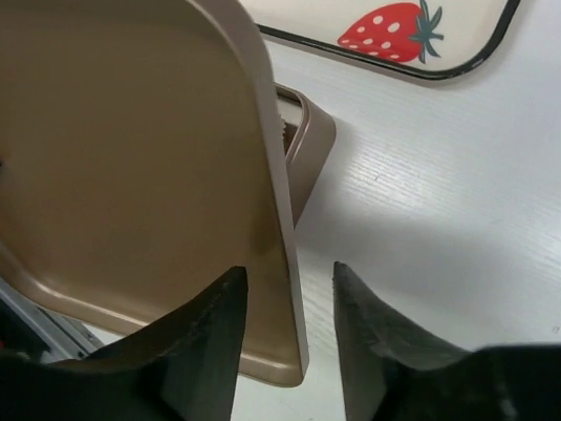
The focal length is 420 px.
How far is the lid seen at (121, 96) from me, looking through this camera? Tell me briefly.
12.3cm, roughly.
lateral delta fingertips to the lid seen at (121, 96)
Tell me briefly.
Probably 4.9cm to the left.
